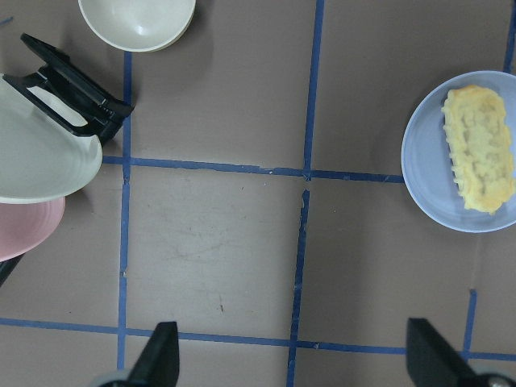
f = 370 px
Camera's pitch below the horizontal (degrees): 83
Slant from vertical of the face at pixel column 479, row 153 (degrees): 81
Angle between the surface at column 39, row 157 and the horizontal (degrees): 66
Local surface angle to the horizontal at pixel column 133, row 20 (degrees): 9
